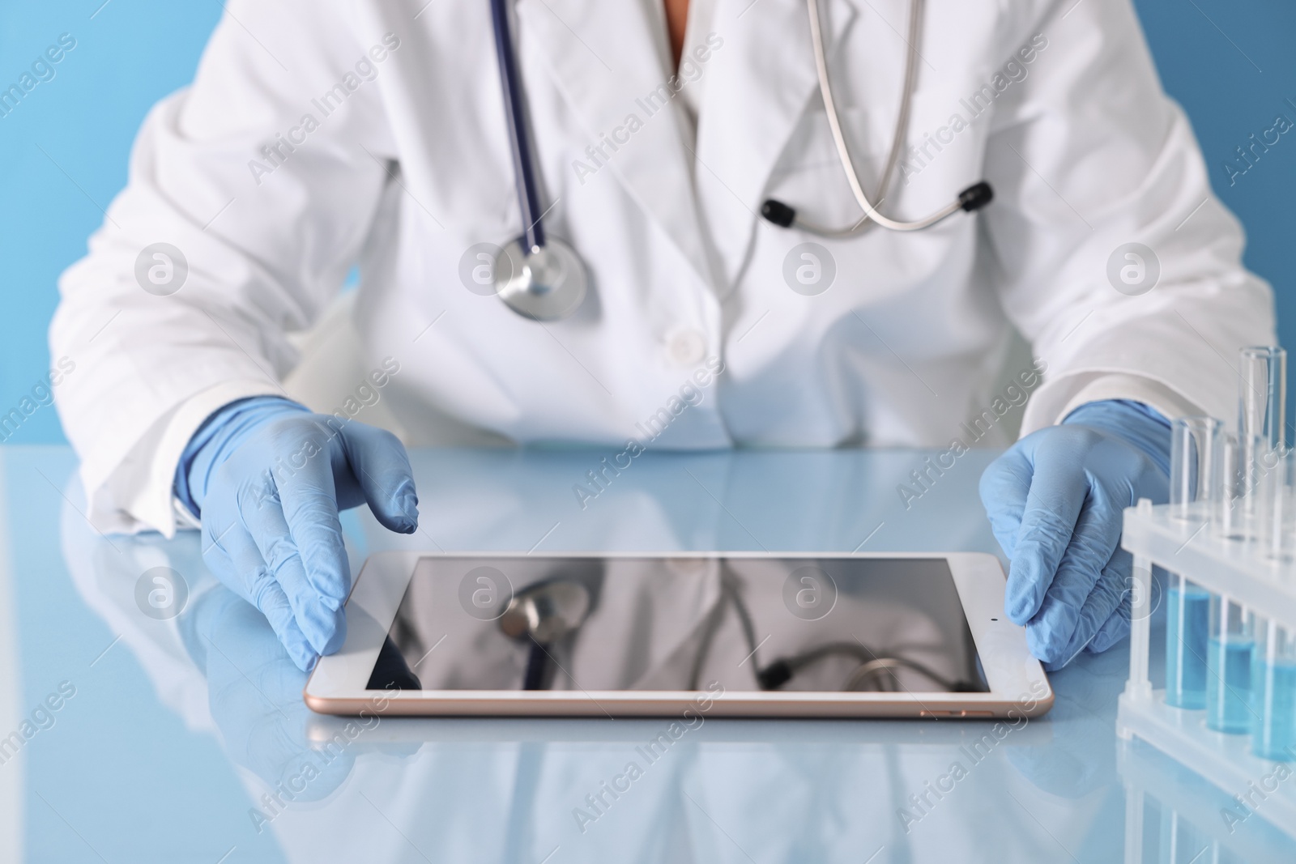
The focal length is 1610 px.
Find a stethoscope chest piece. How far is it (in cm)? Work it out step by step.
Pixel: (541, 278)
Edge pixels: (496, 267), (586, 291)
Span in pixels = sqrt((586 - 496)^2 + (291 - 267)^2) = 93 px
Physical span ≈ 4.5 cm
Distance from the camera = focal length * physical span / span in pixels = 1610 * 4.5 / 93 = 77.9 cm
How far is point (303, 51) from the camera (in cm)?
78.2
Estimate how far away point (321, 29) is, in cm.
78.0
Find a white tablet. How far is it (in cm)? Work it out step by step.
Pixel: (678, 635)
Edge pixels: (321, 661), (1025, 640)
Span in pixels = sqrt((1025 - 321)^2 + (661 - 640)^2) = 704 px
Physical span ≈ 23.5 cm
Distance from the camera = focal length * physical span / span in pixels = 1610 * 23.5 / 704 = 53.7 cm
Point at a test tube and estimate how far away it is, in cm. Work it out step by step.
Pixel: (1183, 591)
Edge pixels: (1183, 708), (1194, 417)
Span in pixels = sqrt((1194 - 1183)^2 + (708 - 417)^2) = 291 px
Physical span ≈ 8.6 cm
Distance from the camera = focal length * physical span / span in pixels = 1610 * 8.6 / 291 = 47.6 cm
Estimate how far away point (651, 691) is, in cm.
50.1
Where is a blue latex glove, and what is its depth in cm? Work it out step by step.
Pixel: (292, 511)
Edge pixels: (271, 397), (313, 666)
Span in pixels = sqrt((313 - 271)^2 + (666 - 397)^2) = 272 px
Physical span ≈ 10.3 cm
Distance from the camera = focal length * physical span / span in pixels = 1610 * 10.3 / 272 = 61.0 cm
